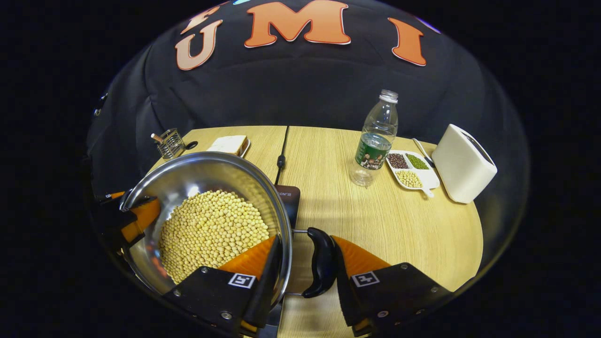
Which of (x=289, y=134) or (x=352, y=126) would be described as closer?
(x=289, y=134)

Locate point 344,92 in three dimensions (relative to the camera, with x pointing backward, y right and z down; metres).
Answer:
(-0.453, 0.155, -0.330)

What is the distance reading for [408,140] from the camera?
48.0cm

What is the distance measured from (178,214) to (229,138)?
0.292m

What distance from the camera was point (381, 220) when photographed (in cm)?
24.6

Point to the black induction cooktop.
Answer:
(288, 199)

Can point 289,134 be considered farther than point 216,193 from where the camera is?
Yes

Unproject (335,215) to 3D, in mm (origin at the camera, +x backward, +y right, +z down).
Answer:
(-264, 64, 89)

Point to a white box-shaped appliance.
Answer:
(462, 162)

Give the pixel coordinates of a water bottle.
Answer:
[378,136]

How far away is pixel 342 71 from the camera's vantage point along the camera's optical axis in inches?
15.25

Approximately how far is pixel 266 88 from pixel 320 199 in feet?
1.569

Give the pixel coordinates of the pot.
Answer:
[202, 173]

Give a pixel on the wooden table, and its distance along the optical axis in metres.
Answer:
[375, 220], 0.247 metres

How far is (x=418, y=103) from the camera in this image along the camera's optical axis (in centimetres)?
41.0

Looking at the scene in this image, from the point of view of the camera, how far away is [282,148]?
0.409 m

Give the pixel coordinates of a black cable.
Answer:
[281,157]

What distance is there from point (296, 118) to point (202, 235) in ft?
1.762

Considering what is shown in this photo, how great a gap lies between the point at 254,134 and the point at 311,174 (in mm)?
271

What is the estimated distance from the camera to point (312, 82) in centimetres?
43.5

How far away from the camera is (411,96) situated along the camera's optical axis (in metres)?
0.399

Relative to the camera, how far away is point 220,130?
53.9 centimetres
